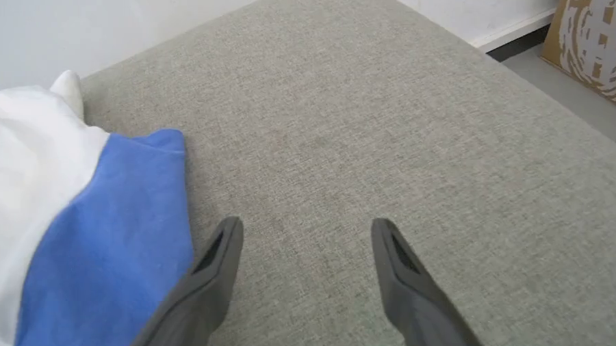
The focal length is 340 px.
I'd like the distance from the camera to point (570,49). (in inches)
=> About 25.6 in from the camera.
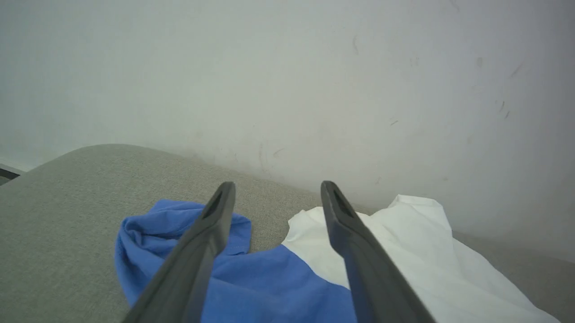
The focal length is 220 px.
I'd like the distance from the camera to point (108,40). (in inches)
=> About 17.0 in from the camera.
